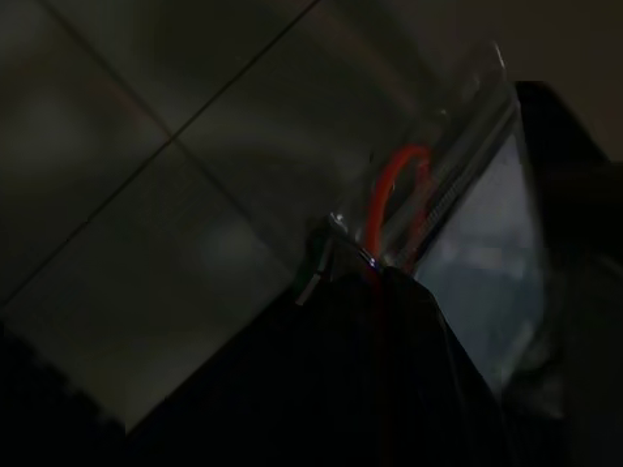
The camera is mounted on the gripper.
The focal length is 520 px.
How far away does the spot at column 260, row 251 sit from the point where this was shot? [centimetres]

It's about 66 cm away.

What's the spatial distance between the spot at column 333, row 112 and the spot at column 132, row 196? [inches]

Estimated: 10 in.

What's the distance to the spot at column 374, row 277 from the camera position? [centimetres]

I'd say 10 cm.

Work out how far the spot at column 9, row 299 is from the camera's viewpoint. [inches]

It's 26 in away.

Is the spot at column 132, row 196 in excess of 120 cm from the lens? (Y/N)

N

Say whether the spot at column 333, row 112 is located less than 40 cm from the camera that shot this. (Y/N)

N

